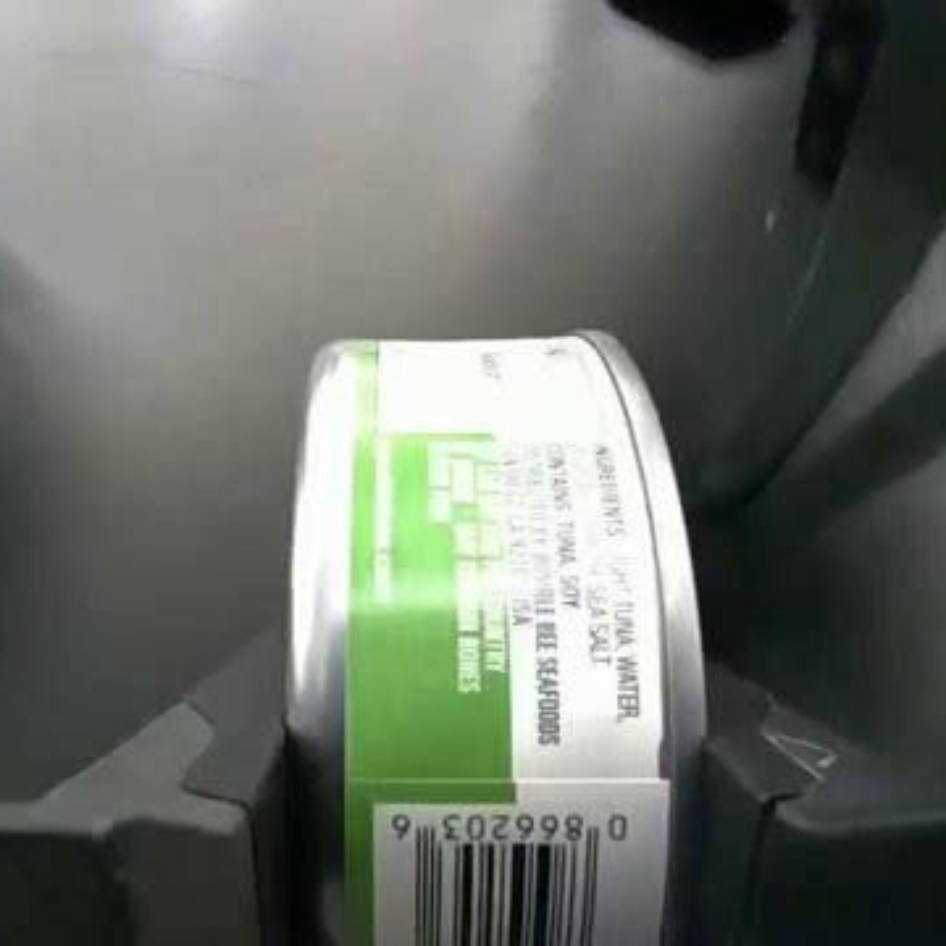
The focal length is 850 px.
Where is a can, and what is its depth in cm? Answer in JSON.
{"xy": [497, 658], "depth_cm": 6.6}
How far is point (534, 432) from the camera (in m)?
0.08
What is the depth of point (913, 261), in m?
0.12
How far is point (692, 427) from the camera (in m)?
0.19
